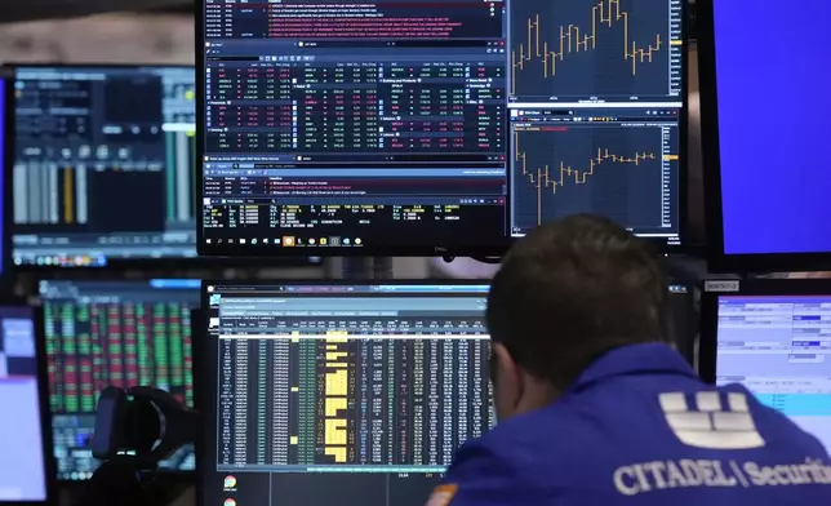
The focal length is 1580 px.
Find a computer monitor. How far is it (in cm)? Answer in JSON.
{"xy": [102, 165], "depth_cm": 246.8}
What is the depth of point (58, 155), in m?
2.465
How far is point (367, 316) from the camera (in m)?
1.850
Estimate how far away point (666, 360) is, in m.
1.452
